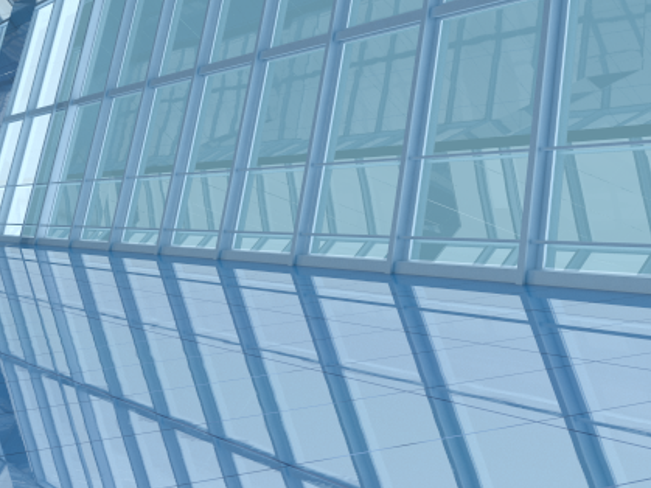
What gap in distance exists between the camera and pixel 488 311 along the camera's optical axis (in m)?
9.12

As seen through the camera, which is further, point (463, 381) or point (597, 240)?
point (597, 240)

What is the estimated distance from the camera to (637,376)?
634 cm

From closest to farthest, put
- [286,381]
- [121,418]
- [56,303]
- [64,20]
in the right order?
[121,418]
[286,381]
[56,303]
[64,20]

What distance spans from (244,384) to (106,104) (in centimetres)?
1525

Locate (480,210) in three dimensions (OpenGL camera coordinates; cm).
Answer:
(447, 97, -4065)

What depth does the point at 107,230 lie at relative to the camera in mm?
37028

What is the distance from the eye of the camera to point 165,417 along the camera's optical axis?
6.18 metres

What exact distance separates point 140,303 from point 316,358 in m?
4.00

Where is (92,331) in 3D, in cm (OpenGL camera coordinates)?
(-156, -55, -960)

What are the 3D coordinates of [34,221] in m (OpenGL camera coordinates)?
(-8.46, 0.58, -40.78)

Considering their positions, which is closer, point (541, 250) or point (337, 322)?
point (337, 322)

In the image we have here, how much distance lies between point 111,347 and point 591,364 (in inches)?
124

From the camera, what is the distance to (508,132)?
41669mm

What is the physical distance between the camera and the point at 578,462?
4.83 metres

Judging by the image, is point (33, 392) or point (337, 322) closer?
point (33, 392)

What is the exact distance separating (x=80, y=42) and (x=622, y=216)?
17917 mm

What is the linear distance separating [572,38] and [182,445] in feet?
132

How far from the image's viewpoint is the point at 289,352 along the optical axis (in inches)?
312

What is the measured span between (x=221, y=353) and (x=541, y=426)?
2.95 meters

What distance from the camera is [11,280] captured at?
15061 millimetres

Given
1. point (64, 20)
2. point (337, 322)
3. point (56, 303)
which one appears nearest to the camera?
point (337, 322)

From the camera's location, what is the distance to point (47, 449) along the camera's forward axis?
18.6ft
